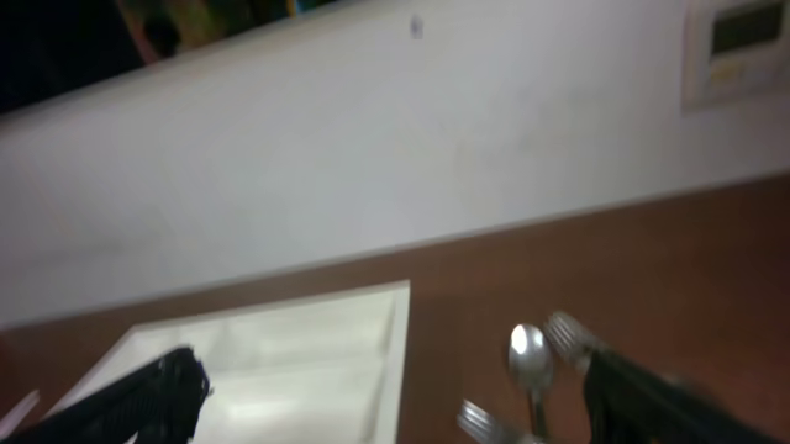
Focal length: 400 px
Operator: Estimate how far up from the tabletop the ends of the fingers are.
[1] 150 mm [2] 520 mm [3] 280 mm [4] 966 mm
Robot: 3
